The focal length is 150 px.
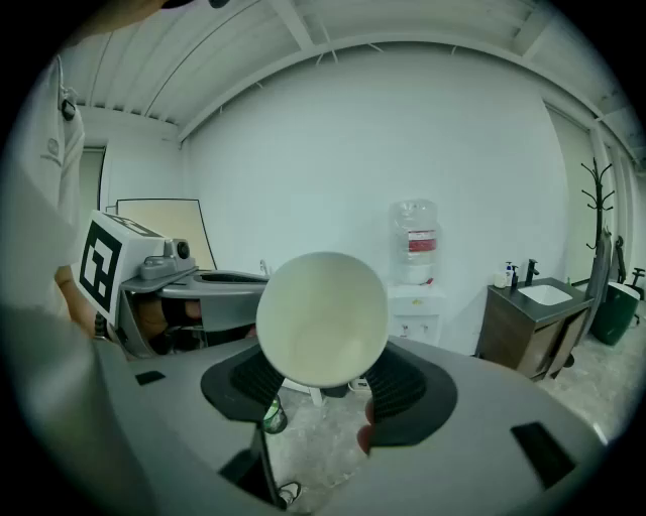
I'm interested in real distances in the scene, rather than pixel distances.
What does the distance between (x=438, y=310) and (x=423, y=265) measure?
247 millimetres

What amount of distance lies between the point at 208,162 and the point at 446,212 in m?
2.285

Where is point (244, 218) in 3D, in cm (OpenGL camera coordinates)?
(-69.2, 33.6, -122.1)

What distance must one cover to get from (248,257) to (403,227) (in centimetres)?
120.9

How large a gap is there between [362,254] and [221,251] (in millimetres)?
1368

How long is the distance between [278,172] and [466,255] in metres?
1.433

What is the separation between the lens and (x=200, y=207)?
144.6 cm

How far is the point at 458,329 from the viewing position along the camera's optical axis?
81.5 cm

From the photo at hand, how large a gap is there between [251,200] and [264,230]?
0.300 meters

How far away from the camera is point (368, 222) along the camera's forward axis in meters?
0.909

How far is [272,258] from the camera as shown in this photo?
1.180 meters

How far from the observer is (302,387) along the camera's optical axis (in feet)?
2.892

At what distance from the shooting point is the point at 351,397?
89.2 cm

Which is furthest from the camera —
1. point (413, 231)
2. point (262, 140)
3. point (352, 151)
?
point (262, 140)

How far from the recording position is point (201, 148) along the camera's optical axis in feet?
4.488

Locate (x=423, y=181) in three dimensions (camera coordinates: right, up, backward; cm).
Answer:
(59.6, 45.0, -76.8)

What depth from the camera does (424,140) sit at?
711 mm

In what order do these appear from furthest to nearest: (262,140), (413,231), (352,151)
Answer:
(262,140) > (352,151) > (413,231)

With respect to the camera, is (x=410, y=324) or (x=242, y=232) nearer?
(x=410, y=324)

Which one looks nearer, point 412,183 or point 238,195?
point 412,183

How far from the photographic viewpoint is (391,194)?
0.842 meters

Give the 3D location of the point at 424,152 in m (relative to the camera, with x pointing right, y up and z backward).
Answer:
(0.615, 0.641, -0.729)
